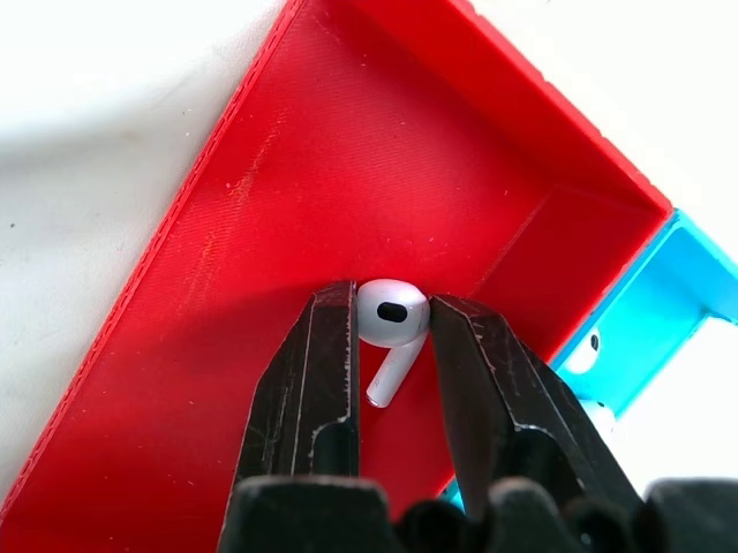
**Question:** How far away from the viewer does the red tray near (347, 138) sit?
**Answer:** 3.5 in.

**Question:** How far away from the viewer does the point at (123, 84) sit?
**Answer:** 3.2 in.

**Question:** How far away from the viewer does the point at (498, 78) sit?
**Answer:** 2.8 in.

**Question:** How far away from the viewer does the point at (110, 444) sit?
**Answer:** 4.1 in.

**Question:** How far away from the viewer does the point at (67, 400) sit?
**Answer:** 3.9 in.

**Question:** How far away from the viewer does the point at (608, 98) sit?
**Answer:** 4.1 in.

